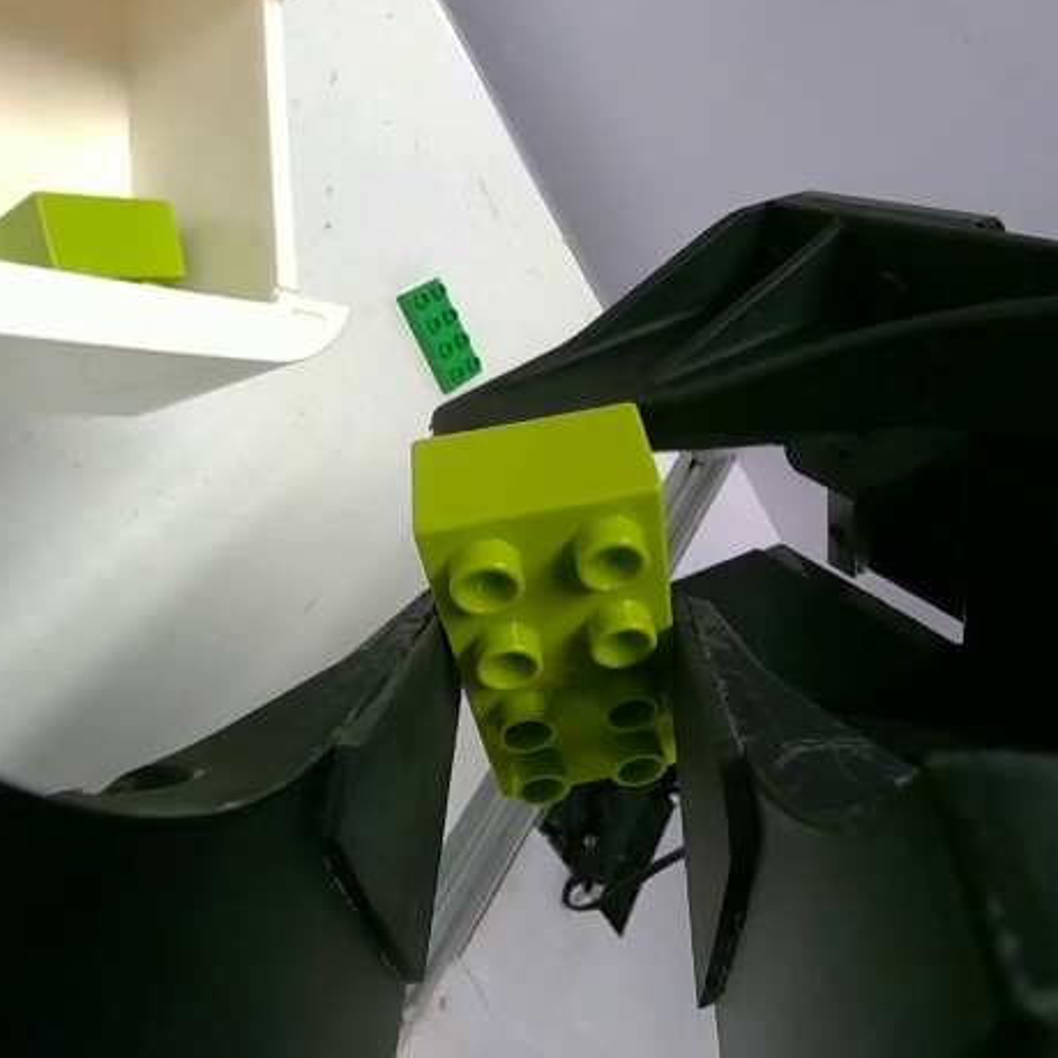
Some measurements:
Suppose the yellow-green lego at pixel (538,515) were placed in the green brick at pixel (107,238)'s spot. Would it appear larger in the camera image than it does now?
no
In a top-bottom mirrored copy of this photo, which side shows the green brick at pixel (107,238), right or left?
left
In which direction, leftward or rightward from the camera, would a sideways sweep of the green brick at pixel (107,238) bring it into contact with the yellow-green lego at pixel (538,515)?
rightward
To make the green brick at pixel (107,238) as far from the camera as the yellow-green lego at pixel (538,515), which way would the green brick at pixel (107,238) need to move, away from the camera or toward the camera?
toward the camera
